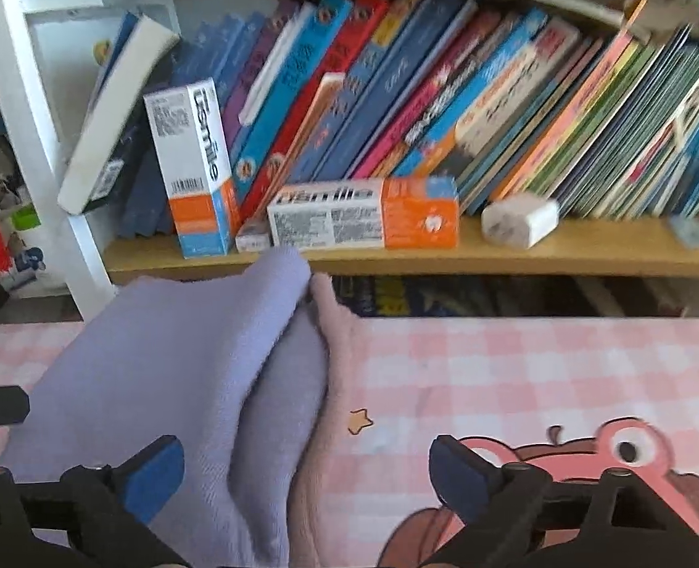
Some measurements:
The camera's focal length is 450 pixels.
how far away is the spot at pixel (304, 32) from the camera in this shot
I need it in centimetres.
32.7 centimetres
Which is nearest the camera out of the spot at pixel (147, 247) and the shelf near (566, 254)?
the shelf near (566, 254)
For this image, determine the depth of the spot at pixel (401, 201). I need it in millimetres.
331 millimetres
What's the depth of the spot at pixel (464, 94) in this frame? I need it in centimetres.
33.0 centimetres
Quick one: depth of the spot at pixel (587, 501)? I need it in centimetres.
7.4 centimetres
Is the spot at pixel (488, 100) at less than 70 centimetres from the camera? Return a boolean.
true
